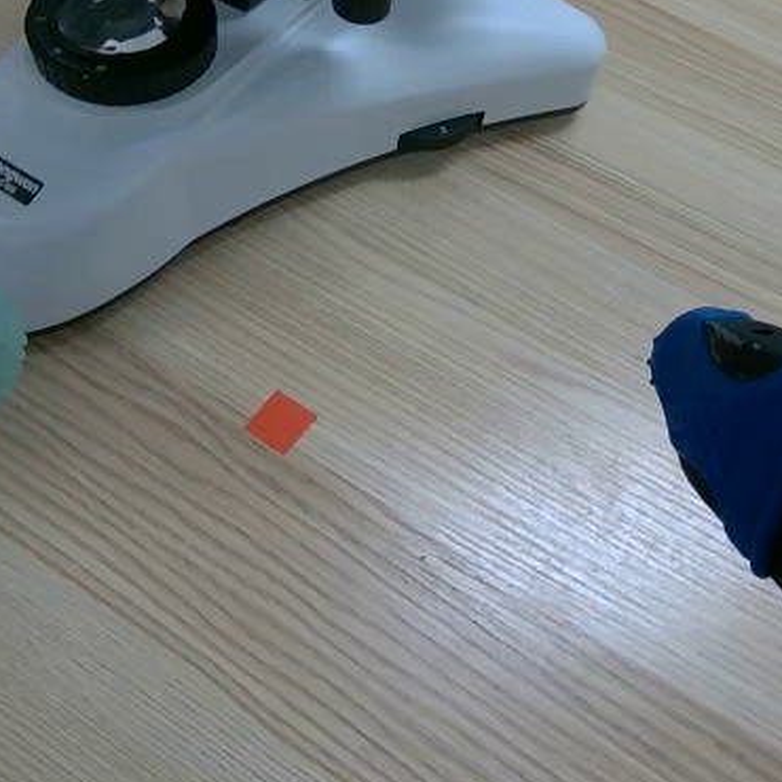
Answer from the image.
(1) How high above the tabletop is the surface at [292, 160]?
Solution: About 3.3 centimeters.
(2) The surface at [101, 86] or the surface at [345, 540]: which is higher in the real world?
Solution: The surface at [101, 86].
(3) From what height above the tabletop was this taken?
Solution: About 28.4 centimeters.
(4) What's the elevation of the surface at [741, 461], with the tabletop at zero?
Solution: About 19.7 centimeters.
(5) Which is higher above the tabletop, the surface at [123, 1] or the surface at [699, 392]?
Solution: The surface at [699, 392].
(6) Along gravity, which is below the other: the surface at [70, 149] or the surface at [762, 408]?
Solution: The surface at [70, 149].
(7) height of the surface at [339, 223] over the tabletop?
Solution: About 0.0 centimeters.
